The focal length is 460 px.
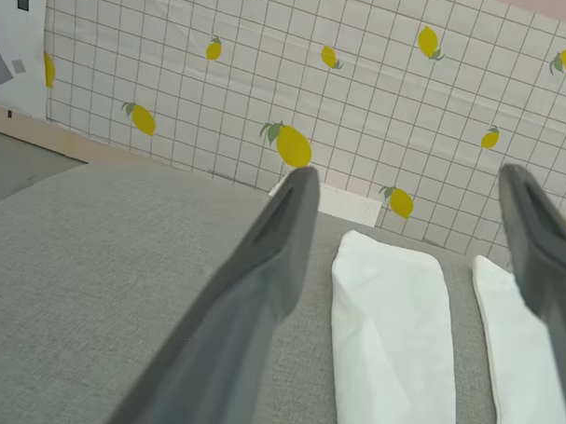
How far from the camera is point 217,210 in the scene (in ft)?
1.47

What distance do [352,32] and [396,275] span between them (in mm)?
579

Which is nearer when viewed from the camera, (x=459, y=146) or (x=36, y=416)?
(x=36, y=416)

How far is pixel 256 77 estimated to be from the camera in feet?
3.03

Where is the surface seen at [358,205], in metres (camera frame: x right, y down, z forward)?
(0.151, -0.013, 0.934)

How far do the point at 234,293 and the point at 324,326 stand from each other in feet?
0.86

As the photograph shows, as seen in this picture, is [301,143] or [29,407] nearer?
[29,407]

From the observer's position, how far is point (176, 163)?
1.08m

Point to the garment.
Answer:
[392,351]

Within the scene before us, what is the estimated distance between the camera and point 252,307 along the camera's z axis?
0.264 ft

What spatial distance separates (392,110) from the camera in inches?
33.98

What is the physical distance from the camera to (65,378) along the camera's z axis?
0.28 m

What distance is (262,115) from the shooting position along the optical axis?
0.95 m

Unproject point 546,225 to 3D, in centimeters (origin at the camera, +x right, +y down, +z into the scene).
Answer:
(5.1, 0.3, 8.2)

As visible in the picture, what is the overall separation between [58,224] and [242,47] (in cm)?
60.7

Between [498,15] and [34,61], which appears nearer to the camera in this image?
[498,15]

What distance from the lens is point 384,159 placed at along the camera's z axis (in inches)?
35.99

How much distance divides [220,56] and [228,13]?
0.09 metres
